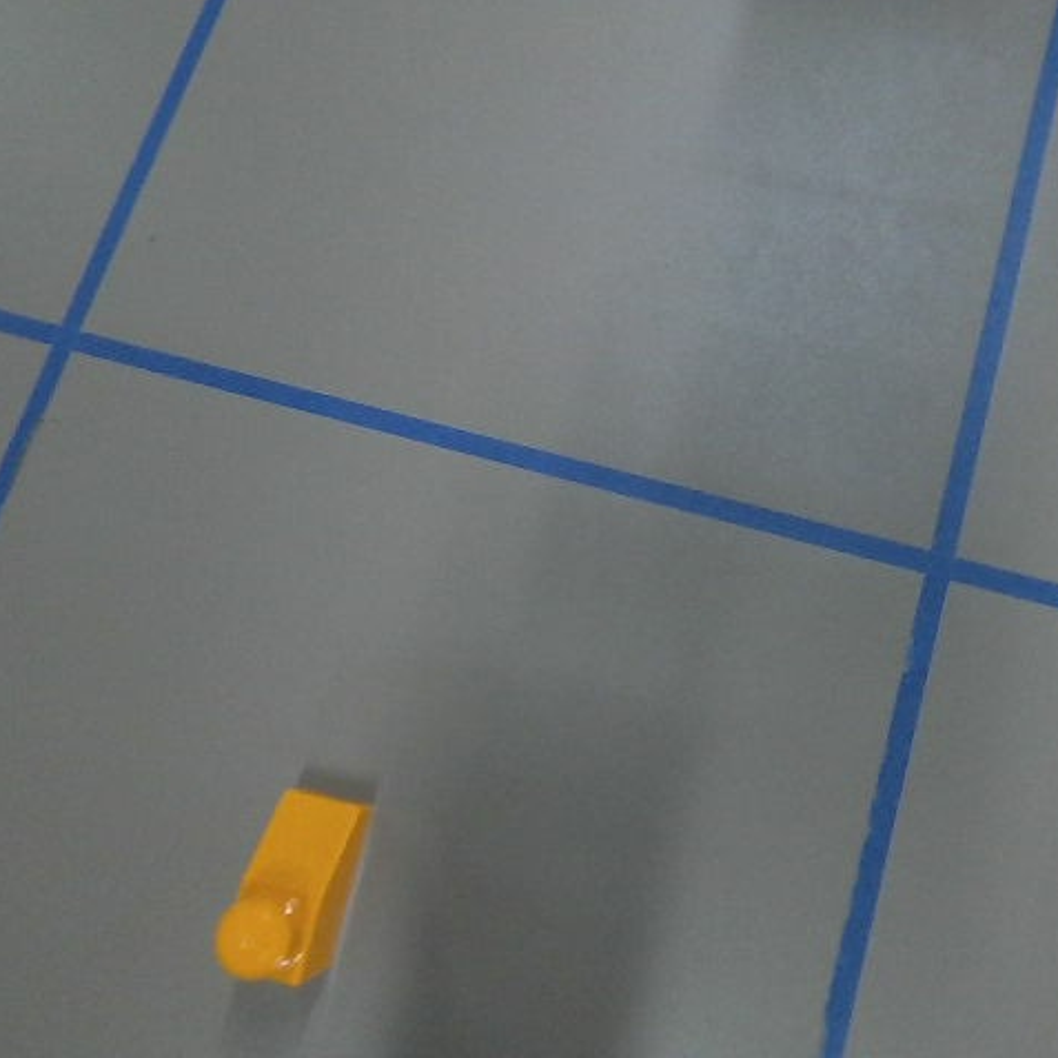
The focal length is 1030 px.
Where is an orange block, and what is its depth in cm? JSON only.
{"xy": [280, 926], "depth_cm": 35.3}
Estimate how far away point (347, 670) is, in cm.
42.6
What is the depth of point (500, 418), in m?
0.447
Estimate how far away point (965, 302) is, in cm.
44.5
